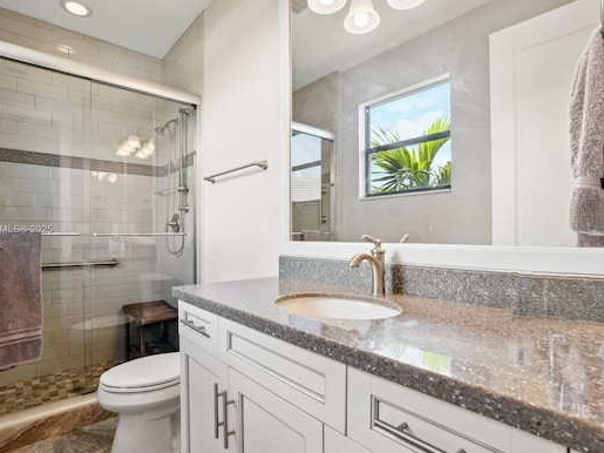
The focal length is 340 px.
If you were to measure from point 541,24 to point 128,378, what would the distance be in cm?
198

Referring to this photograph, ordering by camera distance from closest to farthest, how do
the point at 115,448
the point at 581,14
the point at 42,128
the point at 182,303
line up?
1. the point at 581,14
2. the point at 182,303
3. the point at 115,448
4. the point at 42,128

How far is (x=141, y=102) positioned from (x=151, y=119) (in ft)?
0.40

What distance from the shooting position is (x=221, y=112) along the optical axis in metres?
2.07

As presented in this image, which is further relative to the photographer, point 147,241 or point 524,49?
point 147,241

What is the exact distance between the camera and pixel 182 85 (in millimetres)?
2534

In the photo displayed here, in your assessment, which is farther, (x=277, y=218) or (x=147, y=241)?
(x=147, y=241)

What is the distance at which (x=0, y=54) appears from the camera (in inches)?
66.6

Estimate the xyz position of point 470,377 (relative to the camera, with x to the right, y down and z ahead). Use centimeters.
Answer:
(24, 22, 50)

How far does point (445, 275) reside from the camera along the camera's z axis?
40.5 inches

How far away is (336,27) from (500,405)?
1436 mm

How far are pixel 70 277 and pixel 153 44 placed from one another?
1.87 meters

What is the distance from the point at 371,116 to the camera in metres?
1.30

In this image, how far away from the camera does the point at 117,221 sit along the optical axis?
2.21m

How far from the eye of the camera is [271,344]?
81cm

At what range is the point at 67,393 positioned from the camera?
1.92 metres

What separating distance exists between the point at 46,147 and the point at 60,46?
2.73 ft

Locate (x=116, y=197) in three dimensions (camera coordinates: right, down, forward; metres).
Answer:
(-1.28, -0.20, 2.22)

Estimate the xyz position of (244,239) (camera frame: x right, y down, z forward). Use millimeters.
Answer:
(-325, 76, 1845)

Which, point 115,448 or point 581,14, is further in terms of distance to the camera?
point 115,448

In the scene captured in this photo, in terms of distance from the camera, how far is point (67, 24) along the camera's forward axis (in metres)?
2.29

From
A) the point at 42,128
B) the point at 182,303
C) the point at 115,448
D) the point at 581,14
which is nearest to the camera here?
the point at 581,14

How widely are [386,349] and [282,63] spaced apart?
1407 mm
